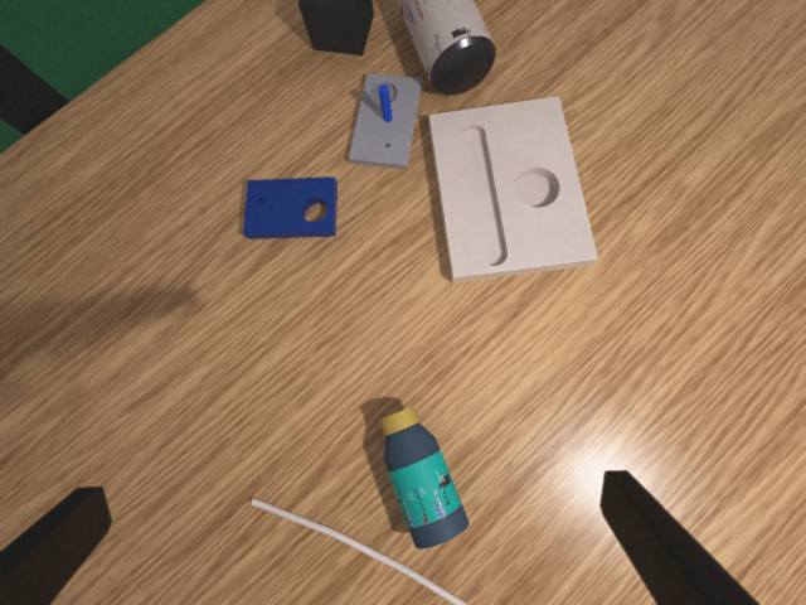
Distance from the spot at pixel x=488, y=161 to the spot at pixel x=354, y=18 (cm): 19.0
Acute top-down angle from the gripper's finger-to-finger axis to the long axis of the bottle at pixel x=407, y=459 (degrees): 70
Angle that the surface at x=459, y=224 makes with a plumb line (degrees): 90
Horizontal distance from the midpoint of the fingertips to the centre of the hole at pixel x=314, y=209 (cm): 21.7
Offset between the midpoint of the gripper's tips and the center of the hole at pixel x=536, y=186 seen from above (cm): 23.9
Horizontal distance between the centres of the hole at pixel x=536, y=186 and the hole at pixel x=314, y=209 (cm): 20.7
